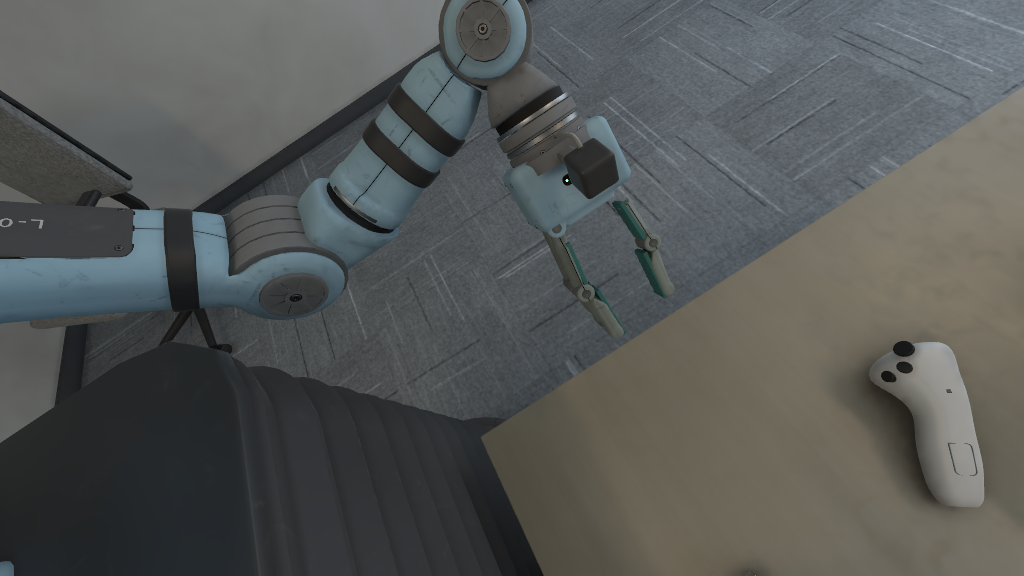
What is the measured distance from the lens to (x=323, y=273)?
310 mm

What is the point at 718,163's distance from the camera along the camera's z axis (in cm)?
133.9

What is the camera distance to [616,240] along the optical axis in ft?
4.37

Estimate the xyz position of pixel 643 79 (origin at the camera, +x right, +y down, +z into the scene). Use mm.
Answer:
(545, -865, 1600)

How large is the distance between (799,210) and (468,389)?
1181 millimetres

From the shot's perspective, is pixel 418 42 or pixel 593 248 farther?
pixel 418 42

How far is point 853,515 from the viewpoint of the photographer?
12.75 inches

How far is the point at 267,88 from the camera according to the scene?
5.914 ft

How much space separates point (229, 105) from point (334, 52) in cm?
54.0

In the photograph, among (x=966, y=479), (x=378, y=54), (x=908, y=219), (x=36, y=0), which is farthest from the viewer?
(x=378, y=54)

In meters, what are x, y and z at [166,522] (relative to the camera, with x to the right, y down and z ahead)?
(-0.182, 0.123, 0.203)

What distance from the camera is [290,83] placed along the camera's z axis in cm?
183.1

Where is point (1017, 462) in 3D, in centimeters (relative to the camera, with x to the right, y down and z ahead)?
(40.5, 14.0, 30.9)

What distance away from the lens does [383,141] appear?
0.28 m

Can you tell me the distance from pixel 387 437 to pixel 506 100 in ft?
1.03

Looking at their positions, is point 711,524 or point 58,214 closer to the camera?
point 58,214

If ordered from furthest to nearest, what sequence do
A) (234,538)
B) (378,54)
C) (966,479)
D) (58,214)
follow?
(378,54) > (966,479) > (58,214) > (234,538)

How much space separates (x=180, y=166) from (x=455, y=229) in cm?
145.6

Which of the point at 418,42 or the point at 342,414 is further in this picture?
the point at 418,42

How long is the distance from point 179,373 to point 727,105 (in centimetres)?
171.6

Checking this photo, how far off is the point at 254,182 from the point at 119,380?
2.23 meters

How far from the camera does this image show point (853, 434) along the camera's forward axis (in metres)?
0.35

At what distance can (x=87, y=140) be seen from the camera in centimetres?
163.7
